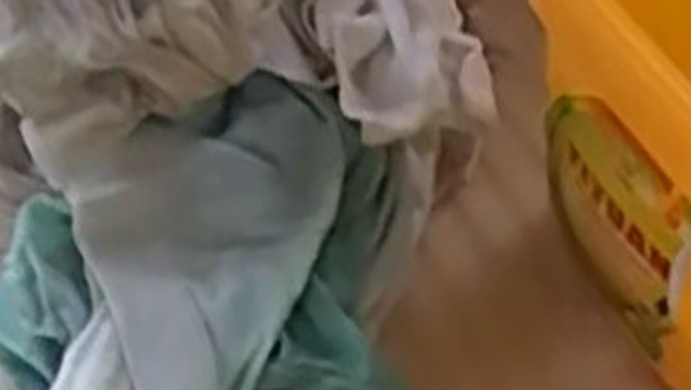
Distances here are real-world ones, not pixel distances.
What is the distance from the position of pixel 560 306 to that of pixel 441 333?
36 millimetres

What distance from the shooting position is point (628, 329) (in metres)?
0.442

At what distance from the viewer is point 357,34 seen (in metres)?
0.433

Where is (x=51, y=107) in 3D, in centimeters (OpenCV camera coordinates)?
(-7.9, -2.4, 42.2)

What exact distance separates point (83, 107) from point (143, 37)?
0.035 m

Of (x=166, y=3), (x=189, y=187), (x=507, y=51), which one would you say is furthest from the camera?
(x=507, y=51)

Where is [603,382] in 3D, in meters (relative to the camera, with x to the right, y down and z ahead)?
(0.073, 0.053, 0.443)

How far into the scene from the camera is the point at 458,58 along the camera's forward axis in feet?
1.468

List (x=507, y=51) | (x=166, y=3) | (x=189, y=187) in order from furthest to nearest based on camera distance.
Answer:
(x=507, y=51) → (x=189, y=187) → (x=166, y=3)

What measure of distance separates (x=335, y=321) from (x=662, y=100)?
0.105m

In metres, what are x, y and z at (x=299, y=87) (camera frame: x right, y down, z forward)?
(-0.013, -0.030, 0.442)

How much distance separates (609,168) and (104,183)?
13.5cm

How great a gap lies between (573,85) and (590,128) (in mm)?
15

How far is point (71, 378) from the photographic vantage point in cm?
38.6

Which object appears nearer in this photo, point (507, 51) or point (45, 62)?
point (45, 62)

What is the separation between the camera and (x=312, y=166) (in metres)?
0.426

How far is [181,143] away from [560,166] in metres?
0.109

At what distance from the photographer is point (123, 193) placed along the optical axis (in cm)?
41.5

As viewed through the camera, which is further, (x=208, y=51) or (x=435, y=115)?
(x=435, y=115)

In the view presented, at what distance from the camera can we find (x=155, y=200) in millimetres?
420

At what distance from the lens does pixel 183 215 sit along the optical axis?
1.376 feet

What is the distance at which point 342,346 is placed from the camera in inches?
16.19

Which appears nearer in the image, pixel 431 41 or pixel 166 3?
pixel 166 3
